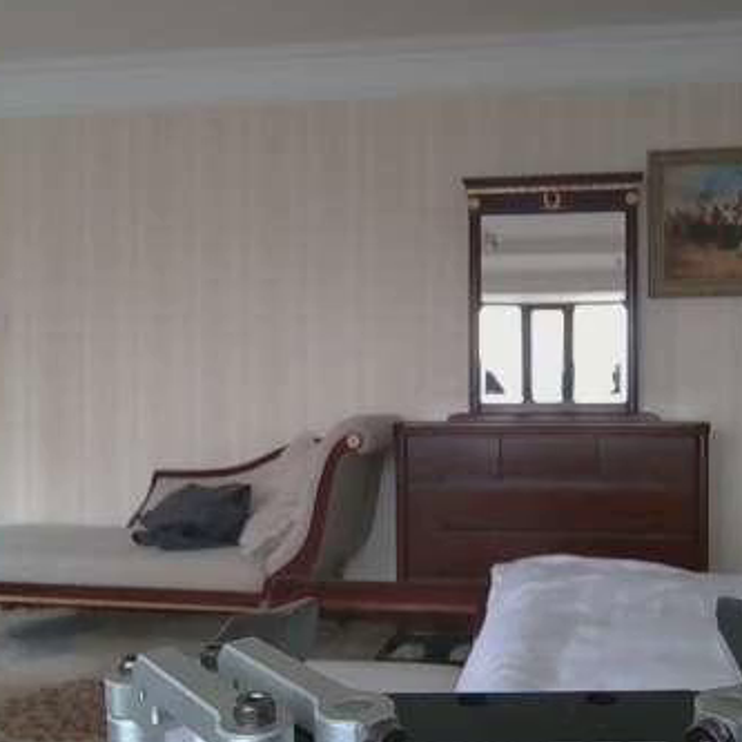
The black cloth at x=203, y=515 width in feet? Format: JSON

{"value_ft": 0.8}

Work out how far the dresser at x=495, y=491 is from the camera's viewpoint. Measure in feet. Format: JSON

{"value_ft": 10.8}

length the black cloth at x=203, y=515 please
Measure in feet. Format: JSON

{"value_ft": 1.4}

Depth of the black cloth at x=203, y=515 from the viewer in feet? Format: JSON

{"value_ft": 11.0}

